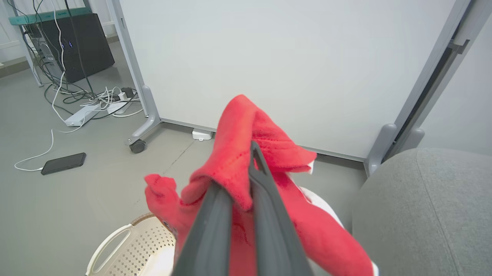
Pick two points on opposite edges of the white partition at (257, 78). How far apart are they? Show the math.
Actual span ≈ 96.4 cm
Opposite edges: (143, 78), (417, 78)
Apparent span = 417 - 143 = 274 px
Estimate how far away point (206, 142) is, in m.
0.891
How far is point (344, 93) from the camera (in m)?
0.573
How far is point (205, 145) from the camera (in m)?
0.873
